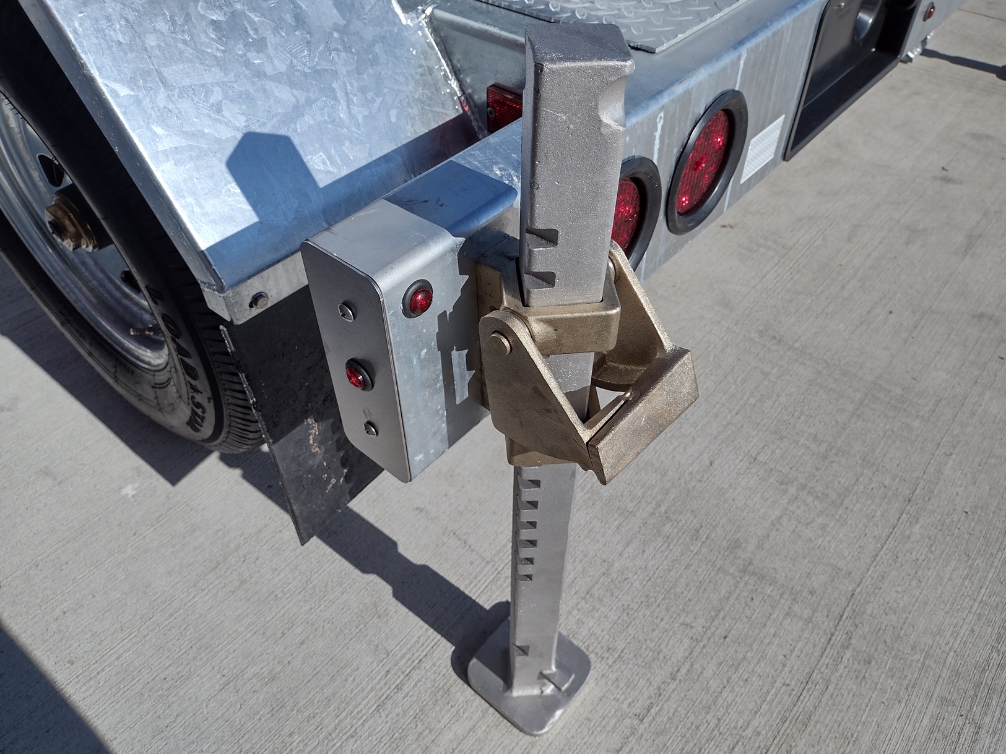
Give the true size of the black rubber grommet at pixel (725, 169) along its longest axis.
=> around 0.18 metres
